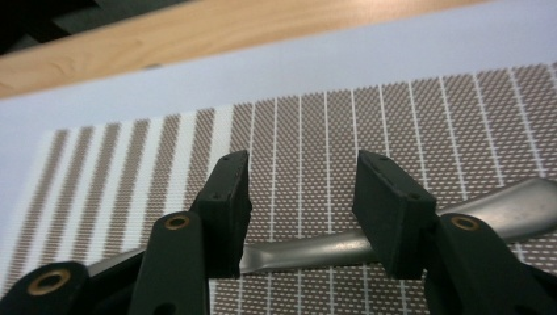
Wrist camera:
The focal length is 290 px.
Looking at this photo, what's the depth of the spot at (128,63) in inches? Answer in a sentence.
The spot at (128,63) is at a depth of 9.3 inches.
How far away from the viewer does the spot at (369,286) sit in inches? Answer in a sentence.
Seen from the camera, the spot at (369,286) lies at a depth of 4.2 inches.
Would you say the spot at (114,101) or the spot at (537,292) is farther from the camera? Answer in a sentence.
Between the spot at (114,101) and the spot at (537,292), the more distant from the lens is the spot at (114,101).
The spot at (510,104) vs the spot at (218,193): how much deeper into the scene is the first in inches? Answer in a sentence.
The additional distance from the camera to the spot at (510,104), beyond the spot at (218,193), is 1.6 inches.
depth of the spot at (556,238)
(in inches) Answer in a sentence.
The camera sees the spot at (556,238) at a depth of 3.8 inches.
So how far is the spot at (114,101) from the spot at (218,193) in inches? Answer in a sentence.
The distance of the spot at (114,101) from the spot at (218,193) is about 6.2 inches.
